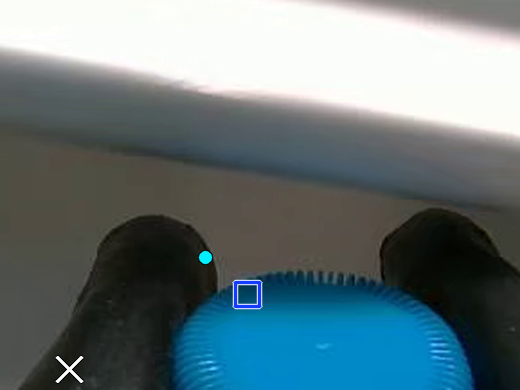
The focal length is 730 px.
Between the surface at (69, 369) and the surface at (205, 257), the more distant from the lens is the surface at (205, 257).
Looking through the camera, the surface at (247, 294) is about 7.3 centimetres away.
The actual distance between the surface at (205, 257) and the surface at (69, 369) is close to 3.0 centimetres.
